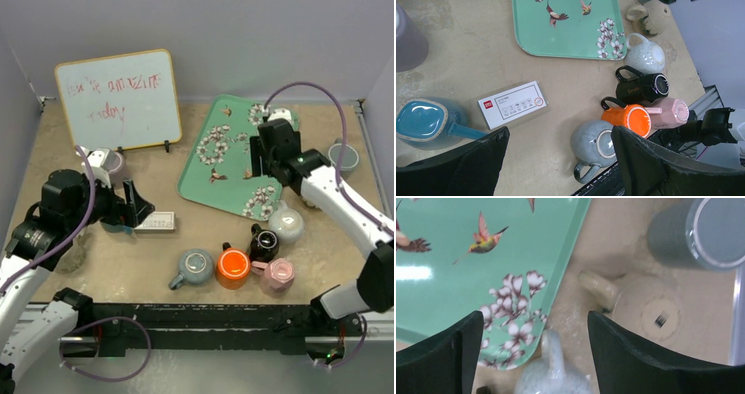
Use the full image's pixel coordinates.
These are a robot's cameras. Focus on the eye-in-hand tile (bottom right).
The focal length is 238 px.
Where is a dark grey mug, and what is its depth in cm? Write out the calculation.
Location: (716, 227)
Edge pixels: (681, 200), (744, 260)
Span in the image = √((744 - 681)² + (260 - 200)²) = 87 px
Physical span ≈ 10.2 cm
Distance from the camera = focal length × physical span / span in the image = 238 × 10.2 / 87 = 27.9 cm
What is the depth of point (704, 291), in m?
0.369
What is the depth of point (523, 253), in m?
0.313
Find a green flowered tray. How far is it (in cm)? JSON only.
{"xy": [438, 237], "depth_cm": 29.3}
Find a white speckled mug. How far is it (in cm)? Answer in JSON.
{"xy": [553, 390], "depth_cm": 25.1}
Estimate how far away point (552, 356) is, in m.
0.265
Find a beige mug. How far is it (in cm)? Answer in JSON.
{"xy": [651, 306], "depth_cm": 25.7}
